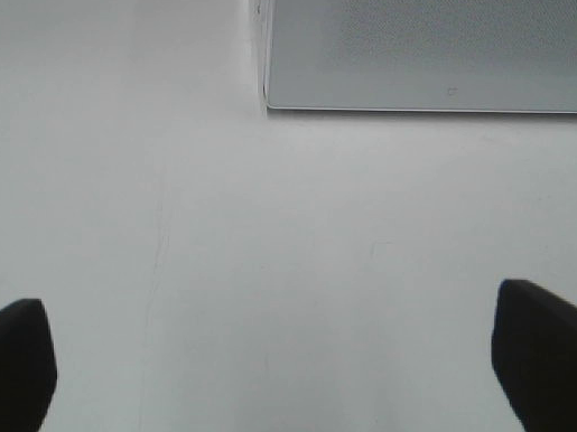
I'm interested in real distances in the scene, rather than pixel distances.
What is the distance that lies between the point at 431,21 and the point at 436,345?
0.840 feet

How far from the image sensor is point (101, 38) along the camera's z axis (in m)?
0.591

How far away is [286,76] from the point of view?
1.575 feet

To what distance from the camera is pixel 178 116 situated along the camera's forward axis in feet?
1.694

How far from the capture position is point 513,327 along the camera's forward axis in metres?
0.115

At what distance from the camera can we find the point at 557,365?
10.1 centimetres

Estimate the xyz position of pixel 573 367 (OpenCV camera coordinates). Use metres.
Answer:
(0.048, 0.026, 0.096)

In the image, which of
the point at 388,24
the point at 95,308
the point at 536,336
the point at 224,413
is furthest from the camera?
the point at 388,24

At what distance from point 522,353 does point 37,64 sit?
0.568 metres

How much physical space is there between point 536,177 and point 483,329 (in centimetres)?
16.8

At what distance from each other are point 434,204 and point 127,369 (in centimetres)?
26.9

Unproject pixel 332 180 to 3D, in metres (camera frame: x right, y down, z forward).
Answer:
(0.037, -0.030, 0.473)

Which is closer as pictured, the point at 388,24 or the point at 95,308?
the point at 95,308

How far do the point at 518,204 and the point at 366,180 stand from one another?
125 mm

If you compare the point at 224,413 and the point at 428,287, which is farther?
the point at 428,287

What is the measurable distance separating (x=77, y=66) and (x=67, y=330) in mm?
302

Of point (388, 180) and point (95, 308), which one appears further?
point (388, 180)

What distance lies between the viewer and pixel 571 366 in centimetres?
9.7

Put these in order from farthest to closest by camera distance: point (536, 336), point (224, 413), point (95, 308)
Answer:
point (95, 308), point (224, 413), point (536, 336)

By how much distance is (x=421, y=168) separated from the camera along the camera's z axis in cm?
48.8

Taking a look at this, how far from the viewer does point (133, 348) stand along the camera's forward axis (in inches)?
14.47

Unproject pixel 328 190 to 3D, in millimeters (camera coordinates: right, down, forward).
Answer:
(34, -21, 466)

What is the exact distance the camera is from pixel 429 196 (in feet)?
1.534
